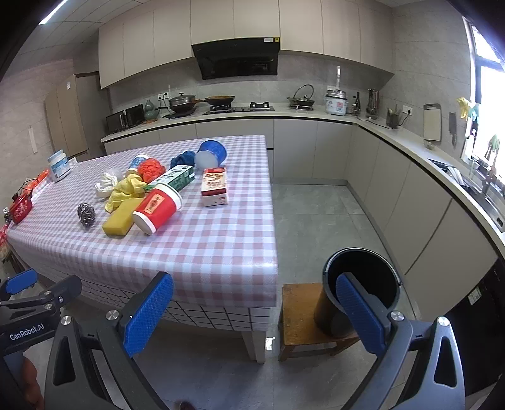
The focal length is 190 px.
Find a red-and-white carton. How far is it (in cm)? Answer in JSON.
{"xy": [215, 186], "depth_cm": 35.8}
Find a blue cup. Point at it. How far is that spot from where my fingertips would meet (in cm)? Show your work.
Where the fingertips would meet: pixel (254, 270), depth ≈ 12.9 cm
Blue cup: pixel (210, 155), depth ≈ 44.9 cm
Forward = object depth - fingertip depth = 44.9 - 12.9 = 32.0 cm
Right of the fingertips ≈ -10.4 cm
Down from the fingertips ≈ -18.9 cm
Straight-line distance = √(forward² + right² + down²) = √(32.0² + (-10.4)² + (-18.9)²) = 38.6 cm
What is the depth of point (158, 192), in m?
0.311
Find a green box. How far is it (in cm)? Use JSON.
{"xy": [175, 177], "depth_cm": 40.1}
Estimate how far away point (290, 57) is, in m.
1.601
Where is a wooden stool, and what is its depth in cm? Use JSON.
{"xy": [300, 315], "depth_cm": 59.1}
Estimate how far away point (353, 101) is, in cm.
181.5
